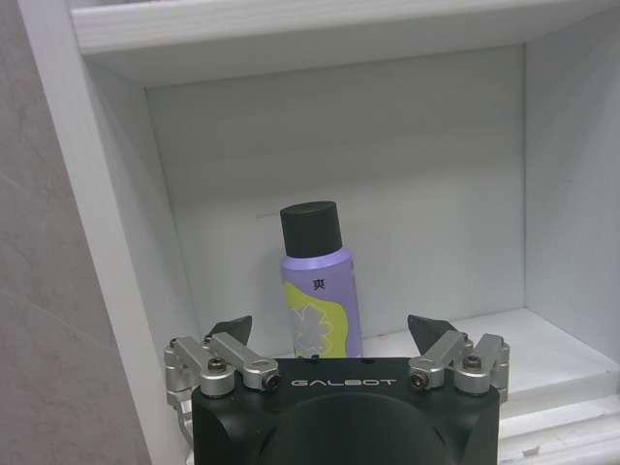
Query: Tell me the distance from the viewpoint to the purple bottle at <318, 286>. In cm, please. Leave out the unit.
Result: 22
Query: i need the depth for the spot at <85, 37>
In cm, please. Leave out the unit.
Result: 16
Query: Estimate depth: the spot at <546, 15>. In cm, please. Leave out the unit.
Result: 20
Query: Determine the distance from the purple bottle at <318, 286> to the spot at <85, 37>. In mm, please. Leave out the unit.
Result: 159
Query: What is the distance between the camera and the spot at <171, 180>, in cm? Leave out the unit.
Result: 26
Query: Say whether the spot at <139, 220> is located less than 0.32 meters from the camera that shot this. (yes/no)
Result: yes
